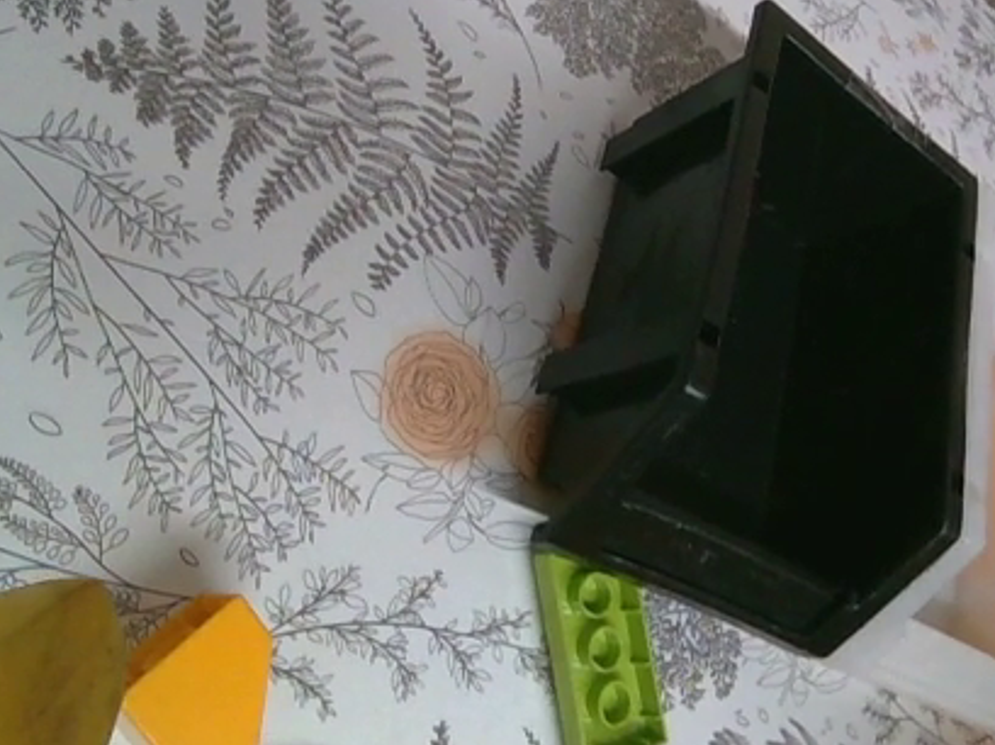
**Question:** In image pixel coordinates, with x growing rightward, does the long green brick at pixel (611, 656) have a smaller x value than the orange brick at pixel (200, 695)?
**Answer:** No.

**Question:** Sweeping your eyes across this photo in one direction, from which side, right or left, should you start so that the long green brick at pixel (611, 656) is seen before the orange brick at pixel (200, 695)?
**Answer:** Right.

